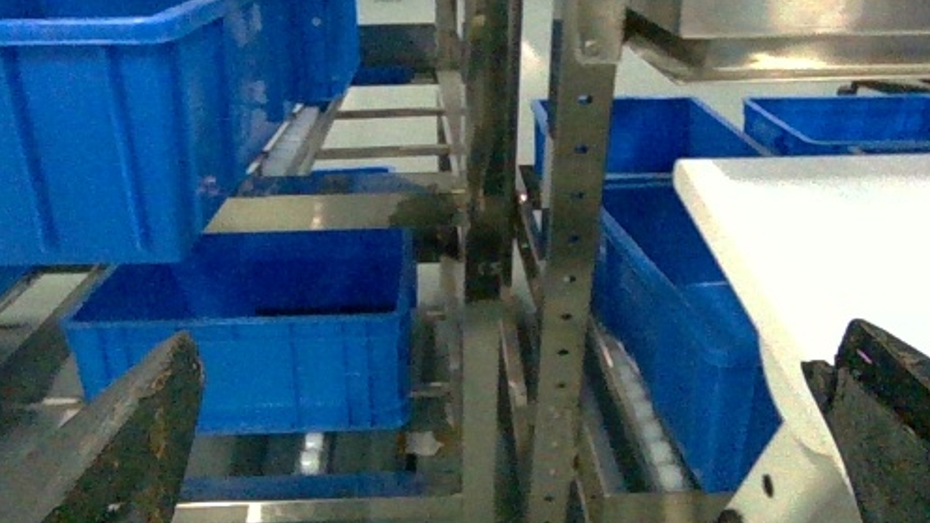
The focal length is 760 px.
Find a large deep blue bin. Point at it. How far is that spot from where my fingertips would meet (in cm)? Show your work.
Where the fingertips would meet: pixel (521, 366), depth ≈ 10.0 cm
Large deep blue bin: pixel (267, 345), depth ≈ 92.6 cm
Ahead = object depth - fingertip depth = 92.6 - 10.0 = 82.6 cm
Right of the fingertips ≈ -23.7 cm
Down from the fingertips ≈ 16.2 cm
Distance = √(ahead² + right² + down²) = √(82.6² + (-23.7)² + 16.2²) = 87.4 cm
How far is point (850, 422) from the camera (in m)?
0.099
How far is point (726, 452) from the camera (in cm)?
75.6
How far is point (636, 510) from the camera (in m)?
0.794
